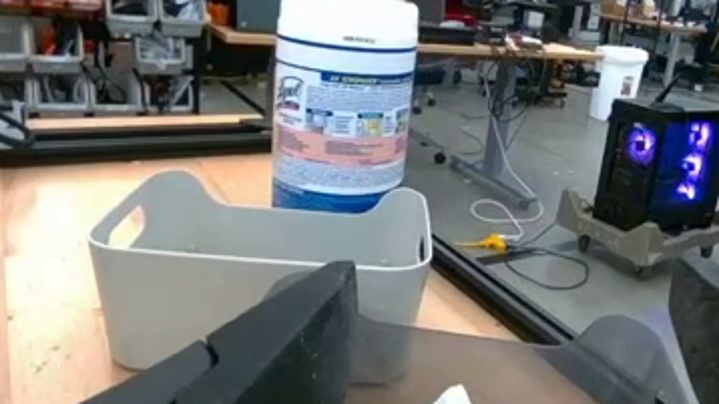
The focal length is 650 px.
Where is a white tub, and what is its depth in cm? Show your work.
Position in the image: (342, 99)
Edges: (273, 95), (409, 107)
Size in pixels = sqrt((409 - 273)**2 + (107 - 95)**2) = 137 px
Actual size ~ 10.9 cm
Distance from the camera = focal length * actual size / size in pixels = 650 * 10.9 / 137 = 51.7 cm
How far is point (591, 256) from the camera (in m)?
2.934
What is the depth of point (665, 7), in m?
5.026
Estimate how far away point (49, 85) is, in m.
2.158
